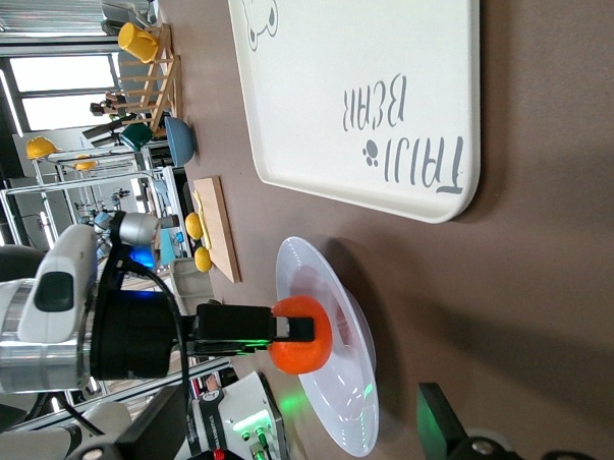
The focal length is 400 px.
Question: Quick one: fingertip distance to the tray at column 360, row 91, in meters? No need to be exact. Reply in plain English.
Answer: About 0.21 metres.

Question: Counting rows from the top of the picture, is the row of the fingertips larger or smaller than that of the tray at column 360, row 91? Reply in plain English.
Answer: The row number is larger for the fingertips.

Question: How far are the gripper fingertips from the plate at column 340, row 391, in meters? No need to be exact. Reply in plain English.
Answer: Estimated at 0.27 metres.

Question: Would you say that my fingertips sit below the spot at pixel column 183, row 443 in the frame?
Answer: No.

